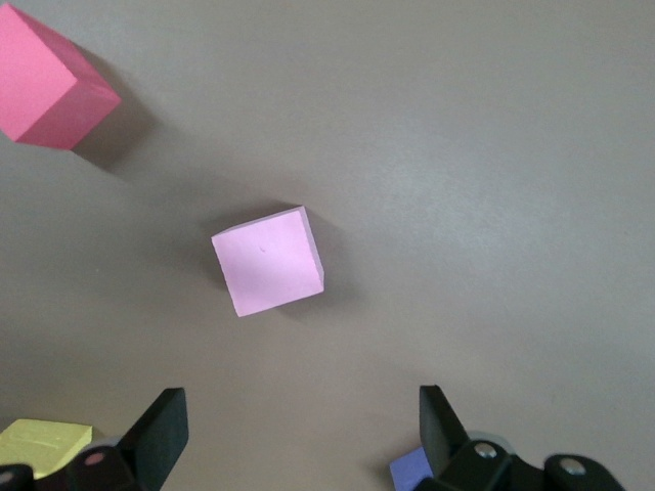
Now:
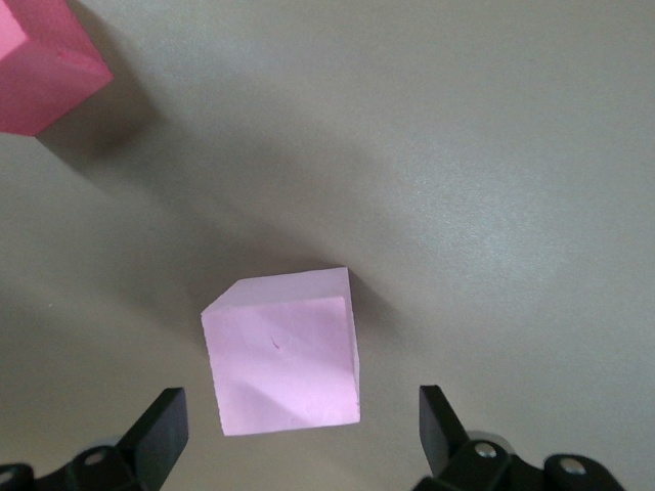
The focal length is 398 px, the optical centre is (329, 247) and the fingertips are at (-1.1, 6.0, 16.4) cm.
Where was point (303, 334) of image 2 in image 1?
[278, 240]
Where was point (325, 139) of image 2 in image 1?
[275, 120]
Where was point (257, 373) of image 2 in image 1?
[253, 270]
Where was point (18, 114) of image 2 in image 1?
[64, 134]
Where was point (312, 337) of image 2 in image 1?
[284, 240]
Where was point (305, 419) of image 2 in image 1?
[288, 295]
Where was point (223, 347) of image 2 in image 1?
[229, 256]
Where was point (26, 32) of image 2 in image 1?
[75, 76]
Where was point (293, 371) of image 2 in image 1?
[275, 264]
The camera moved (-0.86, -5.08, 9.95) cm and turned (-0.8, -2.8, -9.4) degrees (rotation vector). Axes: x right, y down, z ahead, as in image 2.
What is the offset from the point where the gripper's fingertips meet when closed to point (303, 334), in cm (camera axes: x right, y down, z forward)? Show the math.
In image 1: (278, 240)
Lens distortion: small
Corrected for the turn = (278, 240) rotated by (0.8, 2.8, 9.4) degrees = (300, 228)
Disparity in y = 228 − 334 = -106 px
Pixels from centre = 228 − 247 = -19 px
Depth = (focal length × move down − pixels from centre × move ahead) ÷ disparity = (398 × (-5.08) − (-19) × 9.95) ÷ (-106) = (-2021.84 − (-189.05)) ÷ (-106) = -1832.79 ÷ (-106) = 17.3 cm
Right of the camera = (x − centre x) × depth ÷ focal length = (303 − 329) × 17.3 ÷ 398 = -1.1 cm
Down from the camera = (y − centre y) × depth ÷ focal length = (334 − 247) × 17.3 ÷ 398 = 3.8 cm
From the fingertips = (right, down, depth) − fingertips = (-1.1, 3.8, 17.3) − (-1.1, 6.0, 16.4) = (0.0, -2.2, 0.9) cm
Would closing now pinch that exact spot? no
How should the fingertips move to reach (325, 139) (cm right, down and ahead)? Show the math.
In image 1: (275, 120)
Lens distortion: small
Corrected for the turn = (275, 120) rotated by (0.8, 2.8, 9.4) degrees = (316, 109)
Disparity in y = 109 − 139 = -30 px
Pixels from centre = 109 − 247 = -138 px
Depth = (focal length × move down − pixels from centre × move ahead) ÷ disparity = (398 × (-5.08) − (-138) × 9.95) ÷ (-30) = (-2021.84 − (-1373.1)) ÷ (-30) = -648.74 ÷ (-30) = 21.6 cm
Right of the camera = (x − centre x) × depth ÷ focal length = (325 − 329) × 21.6 ÷ 398 = -0.2 cm
Down from the camera = (y − centre y) × depth ÷ focal length = (139 − 247) × 21.6 ÷ 398 = -5.9 cm
From the fingertips = (right, down, depth) − fingertips = (-0.2, -5.9, 21.6) − (-1.1, 6.0, 16.4) = (0.9, -11.9, 5.2) cm
Would closing now pinch that exact spot? no
